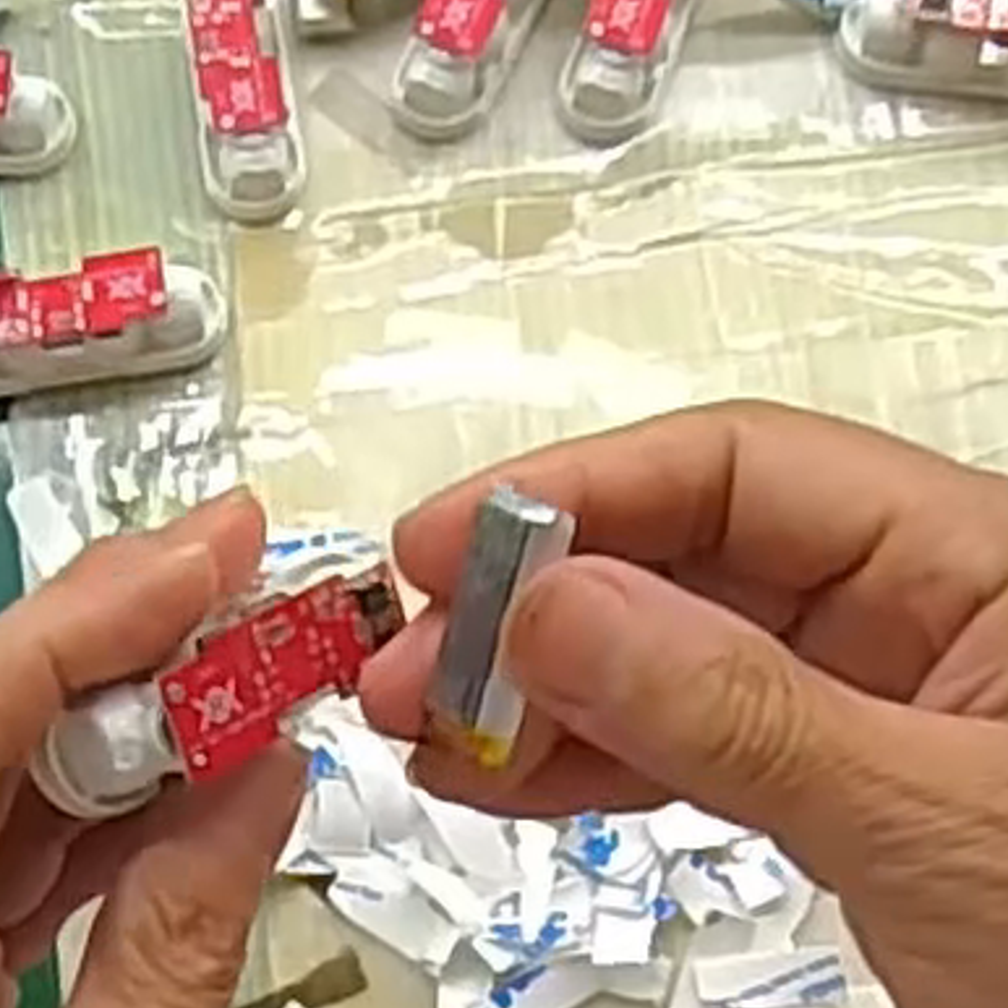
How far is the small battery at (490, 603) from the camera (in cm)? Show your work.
Opposite edges: (530, 499), (460, 751)
Physical size: about 3.3 cm
Apparent size = sqrt((530 - 460)^2 + (751 - 499)^2) = 262 px
Focal length: about 1820 px
Depth = focal length * physical size / apparent size = 1820 * 3.3 / 262 = 22.9 cm
